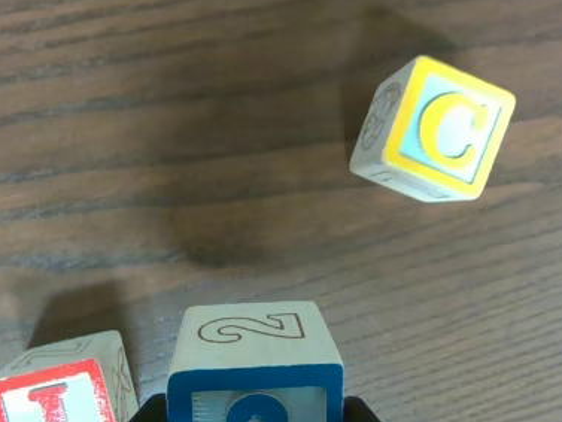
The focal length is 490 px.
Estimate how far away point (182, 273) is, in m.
0.150
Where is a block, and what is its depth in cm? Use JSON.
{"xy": [254, 389], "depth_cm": 7.9}
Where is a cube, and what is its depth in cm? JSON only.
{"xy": [61, 406], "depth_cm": 11.9}
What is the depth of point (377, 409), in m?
0.159
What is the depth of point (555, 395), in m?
0.165
